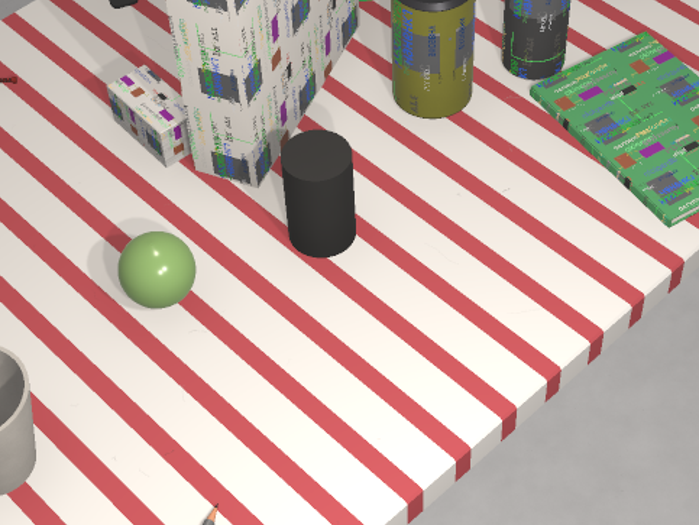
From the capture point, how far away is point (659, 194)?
1.118 metres

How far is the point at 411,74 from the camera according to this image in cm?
115.6

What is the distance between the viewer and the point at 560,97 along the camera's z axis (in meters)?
1.189

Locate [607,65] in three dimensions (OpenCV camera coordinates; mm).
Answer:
(214, -164, 1211)

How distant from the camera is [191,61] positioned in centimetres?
106.8

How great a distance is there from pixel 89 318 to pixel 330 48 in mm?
316

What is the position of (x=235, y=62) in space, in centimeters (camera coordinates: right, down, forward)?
(-8.2, -14.4, 105.0)

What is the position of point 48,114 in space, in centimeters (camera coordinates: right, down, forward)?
(-25.1, -12.3, 121.3)

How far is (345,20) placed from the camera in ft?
4.034

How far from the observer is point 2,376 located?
972mm

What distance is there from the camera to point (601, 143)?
115.4 cm

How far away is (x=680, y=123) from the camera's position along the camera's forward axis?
1.165 m

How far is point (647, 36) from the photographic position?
1232 mm
